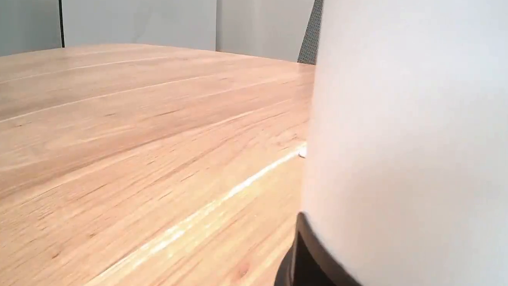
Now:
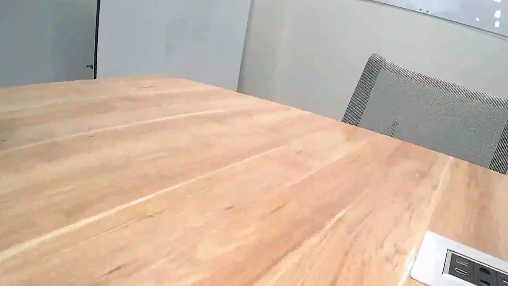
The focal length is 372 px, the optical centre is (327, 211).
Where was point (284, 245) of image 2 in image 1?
[154, 136]
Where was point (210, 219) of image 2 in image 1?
[83, 123]
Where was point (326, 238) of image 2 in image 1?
[209, 131]
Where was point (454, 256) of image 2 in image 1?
hidden
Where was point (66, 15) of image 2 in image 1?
[31, 13]
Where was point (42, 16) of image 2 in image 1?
[8, 17]
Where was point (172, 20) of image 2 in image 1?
[137, 4]
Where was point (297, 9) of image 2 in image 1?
out of view
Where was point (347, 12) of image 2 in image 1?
out of view
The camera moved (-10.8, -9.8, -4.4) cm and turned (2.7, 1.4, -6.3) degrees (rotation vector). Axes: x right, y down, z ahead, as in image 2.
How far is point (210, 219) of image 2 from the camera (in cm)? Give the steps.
In image 1: (83, 123)
Lens distortion: too large to triangulate
Depth by eye: about 36.6 cm
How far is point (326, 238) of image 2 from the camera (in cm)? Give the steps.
In image 1: (209, 131)
Lens distortion: small
Without the rotation = (209, 131) rotated by (-2.7, -1.4, 6.3) degrees = (209, 136)
Parallax in x = 209 - 326 = -117 px
Pixels from centre = 209 - 327 = -118 px
Depth = (focal length * move right - pixels from centre * move ahead) / parallax = (372 * (-10.8) - (-118) * (-4.4)) / (-117) = (-4017.6 - 519.2) / (-117) = -4536.8 / (-117) = 38.8 cm
